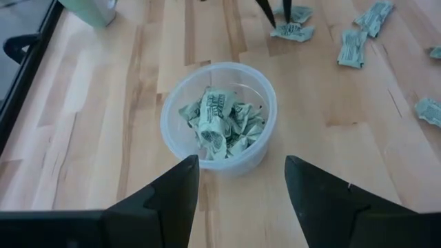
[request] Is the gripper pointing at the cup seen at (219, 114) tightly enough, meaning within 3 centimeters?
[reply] Yep.
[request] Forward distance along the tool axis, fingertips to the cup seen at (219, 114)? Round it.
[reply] 10 centimeters.
